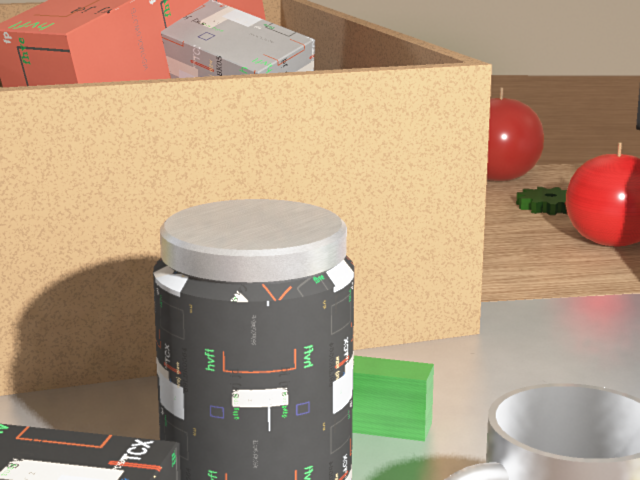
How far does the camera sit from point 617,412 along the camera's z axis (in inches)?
19.24

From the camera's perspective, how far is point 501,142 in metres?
1.088

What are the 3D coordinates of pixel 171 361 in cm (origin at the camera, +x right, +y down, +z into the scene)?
(-6.3, 5.1, 51.7)

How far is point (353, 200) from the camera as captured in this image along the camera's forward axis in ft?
2.347

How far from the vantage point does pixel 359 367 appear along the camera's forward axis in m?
0.634

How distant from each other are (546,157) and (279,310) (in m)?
3.519

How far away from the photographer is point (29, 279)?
66.6 cm

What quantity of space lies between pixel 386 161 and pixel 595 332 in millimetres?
181

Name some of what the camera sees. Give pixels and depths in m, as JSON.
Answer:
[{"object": "jar", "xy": [256, 341], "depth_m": 0.497}, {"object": "block", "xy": [392, 398], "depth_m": 0.627}]

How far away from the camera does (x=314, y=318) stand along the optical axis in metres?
0.504

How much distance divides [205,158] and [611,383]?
26.4cm

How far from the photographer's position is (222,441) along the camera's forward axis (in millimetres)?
512

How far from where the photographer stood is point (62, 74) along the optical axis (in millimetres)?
742

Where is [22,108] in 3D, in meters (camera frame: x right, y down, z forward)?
(-0.155, -0.069, 0.639)

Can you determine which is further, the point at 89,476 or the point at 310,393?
the point at 310,393

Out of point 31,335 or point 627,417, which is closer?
point 627,417

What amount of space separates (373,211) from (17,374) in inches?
8.80

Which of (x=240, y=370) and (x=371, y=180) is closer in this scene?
(x=240, y=370)
